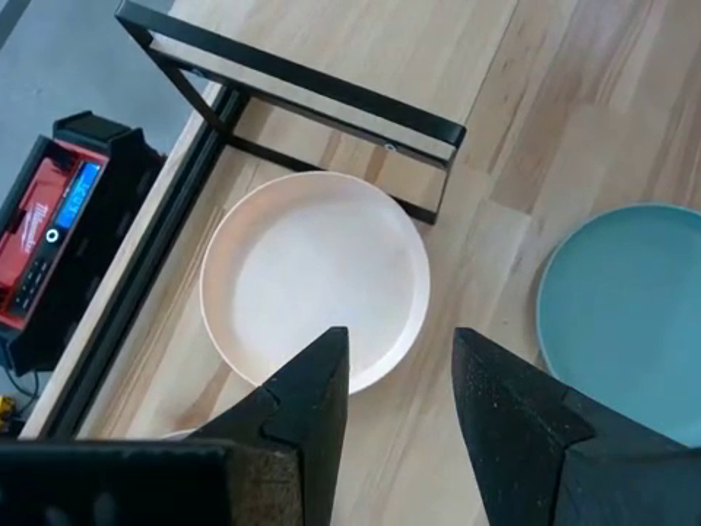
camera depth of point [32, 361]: 94.2cm.
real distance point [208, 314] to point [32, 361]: 76.8cm.
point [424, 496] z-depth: 35.9cm.
